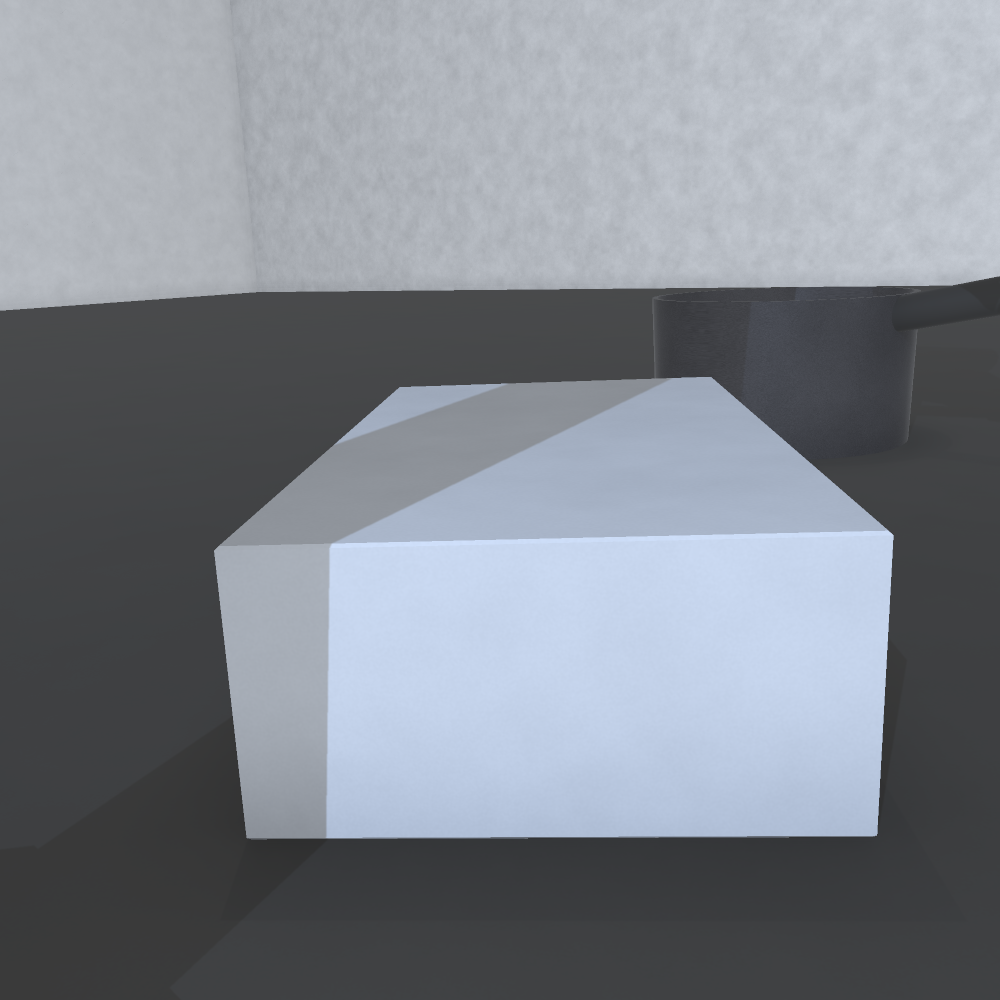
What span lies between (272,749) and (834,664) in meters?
0.126

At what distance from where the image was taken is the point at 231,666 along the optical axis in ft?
0.740

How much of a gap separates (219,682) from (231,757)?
0.054 meters

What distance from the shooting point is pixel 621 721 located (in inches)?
8.80

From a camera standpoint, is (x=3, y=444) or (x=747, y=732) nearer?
(x=747, y=732)

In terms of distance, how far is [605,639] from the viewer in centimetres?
21.9

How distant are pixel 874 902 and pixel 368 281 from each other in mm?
3679

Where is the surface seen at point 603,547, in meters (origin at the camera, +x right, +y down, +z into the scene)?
(0.022, 0.010, 0.214)

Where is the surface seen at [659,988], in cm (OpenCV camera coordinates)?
(2.9, 8.9, 18.4)

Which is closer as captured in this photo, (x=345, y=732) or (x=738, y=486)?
(x=345, y=732)

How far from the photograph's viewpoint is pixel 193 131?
3834 millimetres

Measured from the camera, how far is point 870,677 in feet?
0.714

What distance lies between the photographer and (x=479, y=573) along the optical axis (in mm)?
217

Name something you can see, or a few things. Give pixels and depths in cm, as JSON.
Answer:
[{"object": "pot", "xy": [814, 355], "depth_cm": 59.8}]

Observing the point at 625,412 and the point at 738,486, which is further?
the point at 625,412

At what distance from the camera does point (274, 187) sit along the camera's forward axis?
3.950 m

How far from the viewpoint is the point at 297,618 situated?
8.74 inches

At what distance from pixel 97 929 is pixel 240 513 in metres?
0.349
